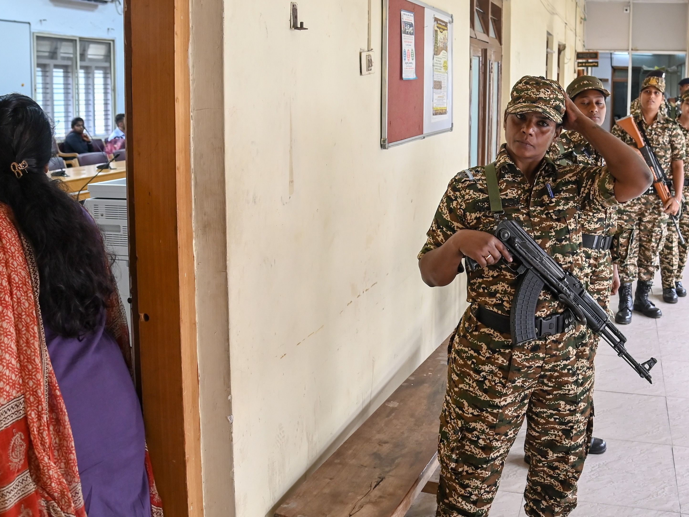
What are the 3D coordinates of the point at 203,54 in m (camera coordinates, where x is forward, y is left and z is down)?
(1.78, 0.32, -0.47)

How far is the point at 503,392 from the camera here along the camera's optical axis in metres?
2.09

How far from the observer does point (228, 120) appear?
182 cm

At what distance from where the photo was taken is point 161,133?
1.74 meters

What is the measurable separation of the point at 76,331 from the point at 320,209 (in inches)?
39.9

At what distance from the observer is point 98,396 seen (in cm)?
164

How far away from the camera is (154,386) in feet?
6.05

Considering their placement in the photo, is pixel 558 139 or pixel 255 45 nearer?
pixel 255 45

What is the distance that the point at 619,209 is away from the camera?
4759 mm

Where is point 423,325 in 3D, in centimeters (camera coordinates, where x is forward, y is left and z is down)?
(387, -39, 33)

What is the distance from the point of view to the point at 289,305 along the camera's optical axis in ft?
7.37

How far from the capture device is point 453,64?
4.14 metres

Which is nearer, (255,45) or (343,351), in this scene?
(255,45)

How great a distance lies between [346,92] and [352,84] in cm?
6

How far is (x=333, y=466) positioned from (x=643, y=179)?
125cm

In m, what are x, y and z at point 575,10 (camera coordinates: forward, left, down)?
(12.81, -3.73, -4.01)

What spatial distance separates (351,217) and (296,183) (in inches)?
19.4

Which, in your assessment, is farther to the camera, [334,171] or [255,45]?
[334,171]

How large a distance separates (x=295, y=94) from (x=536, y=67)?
6.06m

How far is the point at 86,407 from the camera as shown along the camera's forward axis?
1.61m

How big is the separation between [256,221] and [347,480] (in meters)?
0.88

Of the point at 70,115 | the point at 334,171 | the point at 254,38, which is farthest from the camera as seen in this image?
the point at 70,115

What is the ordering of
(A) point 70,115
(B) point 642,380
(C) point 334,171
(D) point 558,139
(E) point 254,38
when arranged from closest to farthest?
(E) point 254,38, (C) point 334,171, (D) point 558,139, (B) point 642,380, (A) point 70,115
